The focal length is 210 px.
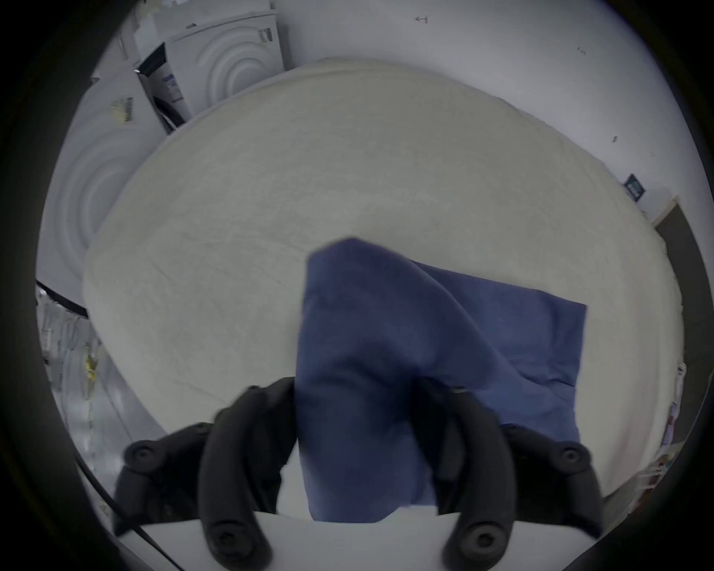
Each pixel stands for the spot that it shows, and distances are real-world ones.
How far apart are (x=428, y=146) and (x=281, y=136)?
22.1 centimetres

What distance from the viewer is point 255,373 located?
14.7 centimetres

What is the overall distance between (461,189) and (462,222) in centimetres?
5.2

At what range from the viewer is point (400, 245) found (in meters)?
0.19

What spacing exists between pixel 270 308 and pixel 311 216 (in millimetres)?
99

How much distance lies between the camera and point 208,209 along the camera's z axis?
208 mm

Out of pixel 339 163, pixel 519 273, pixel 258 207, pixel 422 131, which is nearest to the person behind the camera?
pixel 519 273

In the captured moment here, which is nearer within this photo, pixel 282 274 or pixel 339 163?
pixel 282 274

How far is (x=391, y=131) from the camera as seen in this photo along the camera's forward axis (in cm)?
25.8

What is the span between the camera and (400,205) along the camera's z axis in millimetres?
204

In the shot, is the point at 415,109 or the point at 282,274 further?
the point at 415,109

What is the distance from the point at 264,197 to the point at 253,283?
0.10m

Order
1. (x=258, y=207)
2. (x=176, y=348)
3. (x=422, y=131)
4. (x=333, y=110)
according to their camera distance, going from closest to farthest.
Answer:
(x=176, y=348) → (x=258, y=207) → (x=422, y=131) → (x=333, y=110)

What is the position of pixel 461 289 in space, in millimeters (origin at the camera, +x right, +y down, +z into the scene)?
(89, 3, 166)

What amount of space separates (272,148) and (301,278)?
22.1 centimetres

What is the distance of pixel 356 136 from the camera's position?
25.1cm

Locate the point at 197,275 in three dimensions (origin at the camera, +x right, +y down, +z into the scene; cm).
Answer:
(-16.6, -1.1, 17.8)

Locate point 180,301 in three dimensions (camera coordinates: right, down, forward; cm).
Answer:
(-18.4, 1.6, 16.8)

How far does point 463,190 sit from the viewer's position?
21.4cm

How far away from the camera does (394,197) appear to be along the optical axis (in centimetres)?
20.9

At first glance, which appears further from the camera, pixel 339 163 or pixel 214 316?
pixel 339 163

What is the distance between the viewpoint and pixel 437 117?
287 millimetres

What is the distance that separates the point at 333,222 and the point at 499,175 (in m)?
0.25
